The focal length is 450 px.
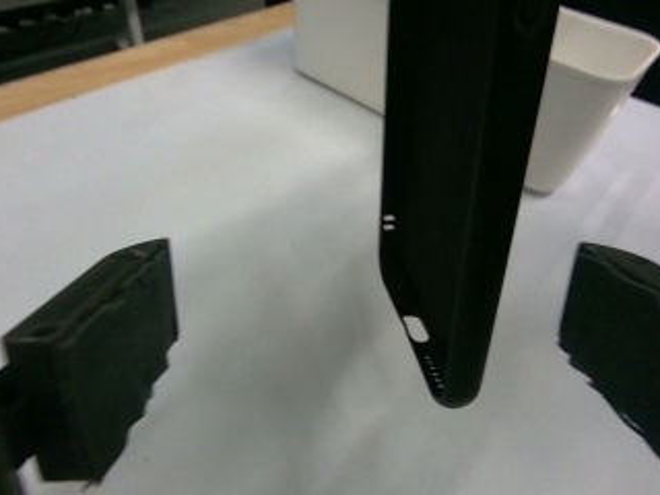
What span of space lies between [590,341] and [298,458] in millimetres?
140

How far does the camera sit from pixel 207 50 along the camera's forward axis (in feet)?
1.571

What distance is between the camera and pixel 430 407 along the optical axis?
0.690ft

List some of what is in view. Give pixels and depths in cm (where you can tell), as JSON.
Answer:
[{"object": "bin", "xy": [595, 93], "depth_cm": 26.5}, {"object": "case", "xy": [456, 207]}]

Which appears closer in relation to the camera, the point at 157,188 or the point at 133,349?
the point at 133,349

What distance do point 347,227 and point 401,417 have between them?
0.124m

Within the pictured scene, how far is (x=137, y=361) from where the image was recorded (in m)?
0.076

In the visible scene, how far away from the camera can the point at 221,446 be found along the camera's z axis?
0.190 meters

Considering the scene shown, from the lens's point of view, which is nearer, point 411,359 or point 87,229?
point 411,359

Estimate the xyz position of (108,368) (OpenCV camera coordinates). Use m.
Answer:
(-0.033, 0.018, 0.067)

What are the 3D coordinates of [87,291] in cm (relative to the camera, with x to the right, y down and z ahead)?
(-3.8, 0.7, 7.0)

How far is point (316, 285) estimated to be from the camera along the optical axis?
0.833ft

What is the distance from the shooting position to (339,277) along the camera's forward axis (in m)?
0.259

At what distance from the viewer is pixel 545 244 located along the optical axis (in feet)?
0.965

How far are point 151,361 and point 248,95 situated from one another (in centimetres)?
34.8

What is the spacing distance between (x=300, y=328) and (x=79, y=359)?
0.577 ft

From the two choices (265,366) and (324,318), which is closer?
(265,366)

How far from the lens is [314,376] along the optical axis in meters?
0.216
